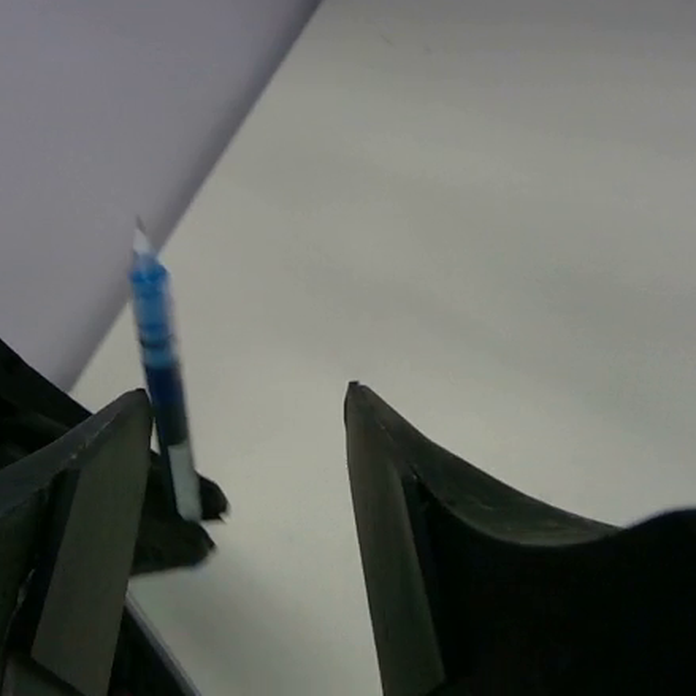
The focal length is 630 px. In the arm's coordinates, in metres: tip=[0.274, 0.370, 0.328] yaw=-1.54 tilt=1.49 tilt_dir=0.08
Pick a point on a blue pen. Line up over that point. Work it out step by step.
Blue pen: at (148, 276)
Going straight down, the gripper lands at: (571, 595)
Error right in the picture ≈ -0.001 m
Error up in the picture ≈ 0.016 m
Picture right, in the arm's axes = (cos(yaw), sin(yaw)) = (cos(-1.54), sin(-1.54)) = (0.031, -1.000)
Picture up, in the arm's axes = (-sin(yaw), cos(yaw)) = (1.000, 0.031)
Move = error right × picture right + error up × picture up = -0.001 × (0.031, -1.000) + 0.016 × (1.000, 0.031) = (0.016, 0.001) m
Goal = tip + move = (0.274, 0.370) + (0.016, 0.001) = (0.290, 0.371) m
Length of the move = √(0.016² + 0.001²) = 0.016 m
Lined up already (within 0.02 m)? 0.016 < 0.02, so yes
